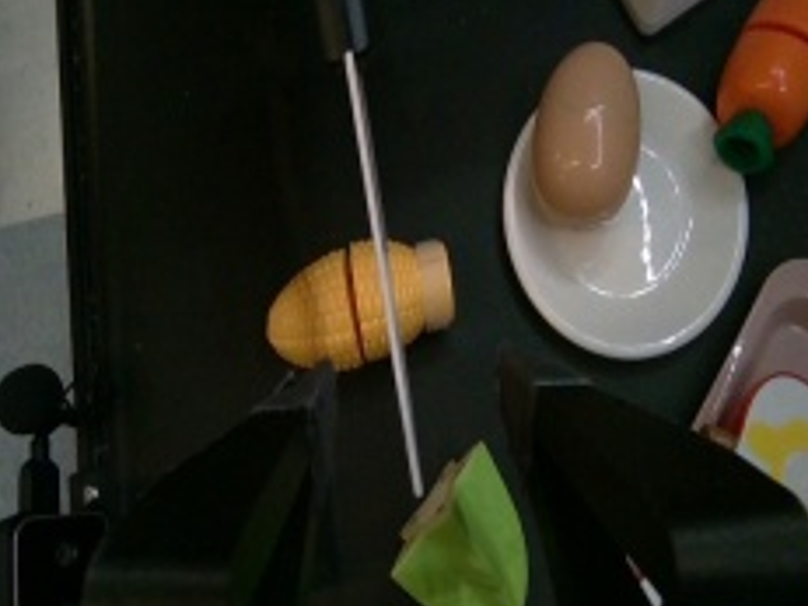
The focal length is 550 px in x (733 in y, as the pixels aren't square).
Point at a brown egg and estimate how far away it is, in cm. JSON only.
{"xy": [578, 127], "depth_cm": 21.6}
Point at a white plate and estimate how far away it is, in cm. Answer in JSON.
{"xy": [659, 253], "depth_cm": 23.7}
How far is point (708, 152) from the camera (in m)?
0.237
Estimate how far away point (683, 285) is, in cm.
23.0
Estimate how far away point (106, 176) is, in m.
0.302
